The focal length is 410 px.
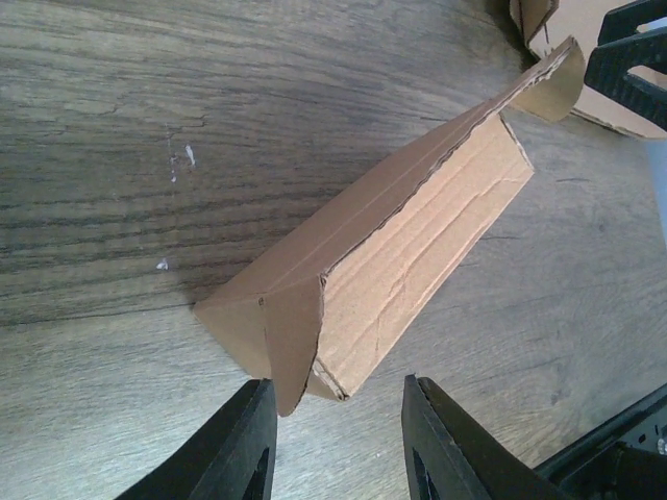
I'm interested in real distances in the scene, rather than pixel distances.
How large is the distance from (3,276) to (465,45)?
0.390m

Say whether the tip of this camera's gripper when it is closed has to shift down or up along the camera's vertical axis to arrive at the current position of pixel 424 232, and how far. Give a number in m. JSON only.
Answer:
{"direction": "up", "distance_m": 0.044}

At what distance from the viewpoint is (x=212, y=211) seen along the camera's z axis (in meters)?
0.229

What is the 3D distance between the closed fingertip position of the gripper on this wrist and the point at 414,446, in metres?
0.019

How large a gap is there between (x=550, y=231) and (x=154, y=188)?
363 mm

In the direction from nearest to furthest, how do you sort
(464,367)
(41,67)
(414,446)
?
1. (414,446)
2. (41,67)
3. (464,367)

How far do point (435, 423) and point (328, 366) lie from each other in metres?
0.083

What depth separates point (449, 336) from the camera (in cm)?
31.1

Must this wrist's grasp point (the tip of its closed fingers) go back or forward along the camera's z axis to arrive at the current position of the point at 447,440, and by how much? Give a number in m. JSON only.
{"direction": "back", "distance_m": 0.032}

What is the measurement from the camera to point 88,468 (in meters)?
0.181

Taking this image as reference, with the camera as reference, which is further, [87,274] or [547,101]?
[547,101]

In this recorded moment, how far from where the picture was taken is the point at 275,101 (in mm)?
261

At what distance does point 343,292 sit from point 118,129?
150mm

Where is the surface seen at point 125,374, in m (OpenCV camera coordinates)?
(-0.102, 0.058, 0.195)

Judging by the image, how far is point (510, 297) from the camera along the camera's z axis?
35.6 cm

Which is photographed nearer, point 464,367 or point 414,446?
point 414,446

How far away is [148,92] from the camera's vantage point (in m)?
0.220

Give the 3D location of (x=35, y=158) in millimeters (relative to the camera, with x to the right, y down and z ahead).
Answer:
(-141, -44, 188)

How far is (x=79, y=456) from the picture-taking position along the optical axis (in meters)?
0.180

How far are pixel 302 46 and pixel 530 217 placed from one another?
0.261 meters

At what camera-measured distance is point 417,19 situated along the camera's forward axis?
346mm

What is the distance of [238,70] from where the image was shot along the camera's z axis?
0.821 ft

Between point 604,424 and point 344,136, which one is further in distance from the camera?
point 604,424

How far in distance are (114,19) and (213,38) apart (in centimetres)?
5.3

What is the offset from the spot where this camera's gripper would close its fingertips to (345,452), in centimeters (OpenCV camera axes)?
(0.4, 8.8, 15.5)

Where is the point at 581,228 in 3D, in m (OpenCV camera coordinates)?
(0.263, -0.027, 0.437)

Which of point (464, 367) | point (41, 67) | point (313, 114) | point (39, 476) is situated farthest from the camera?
point (464, 367)
